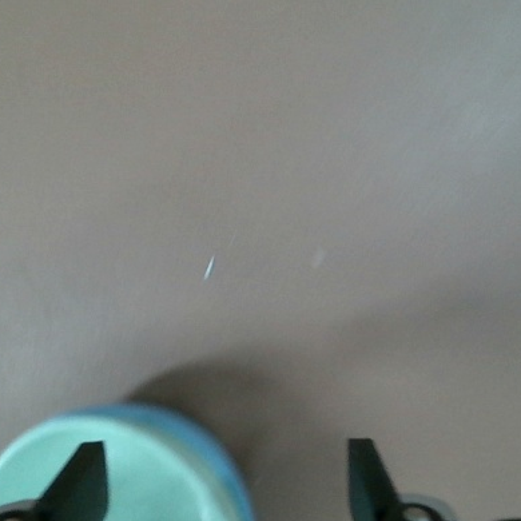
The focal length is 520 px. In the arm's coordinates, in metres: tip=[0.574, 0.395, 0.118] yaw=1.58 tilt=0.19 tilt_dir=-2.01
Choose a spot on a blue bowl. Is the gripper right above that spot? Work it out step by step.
Blue bowl: at (246, 514)
Where the gripper would land: (275, 375)
Error right in the image ≈ -0.009 m
Error up in the image ≈ -0.055 m
Image right, in the arm's axes = (cos(yaw), sin(yaw)) = (cos(1.58), sin(1.58)) = (-0.009, 1.000)
Image up, in the arm's axes = (-sin(yaw), cos(yaw)) = (-1.000, -0.009)
Move = error right × image right + error up × image up = -0.009 × (-0.009, 1.000) + (-0.055) × (-1.000, -0.009) = (0.055, -0.009) m
New position = tip + move = (0.574, 0.395) + (0.055, -0.009) = (0.629, 0.386) m
Length of the move = √(0.055² + (-0.009)²) = 0.056 m
Lined up (within 0.02 m)? 0.056 ≥ 0.02, so no
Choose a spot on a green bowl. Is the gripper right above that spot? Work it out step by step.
Green bowl: at (146, 514)
Where the gripper would land: (275, 375)
Error right in the image ≈ -0.058 m
Error up in the image ≈ -0.059 m
Image right, in the arm's axes = (cos(yaw), sin(yaw)) = (cos(1.58), sin(1.58)) = (-0.009, 1.000)
Image up, in the arm's axes = (-sin(yaw), cos(yaw)) = (-1.000, -0.009)
Move = error right × image right + error up × image up = -0.058 × (-0.009, 1.000) + (-0.059) × (-1.000, -0.009) = (0.060, -0.057) m
New position = tip + move = (0.574, 0.395) + (0.060, -0.057) = (0.634, 0.338) m
Length of the move = √(0.060² + (-0.057)²) = 0.083 m
Lined up (within 0.02 m)? 0.083 ≥ 0.02, so no
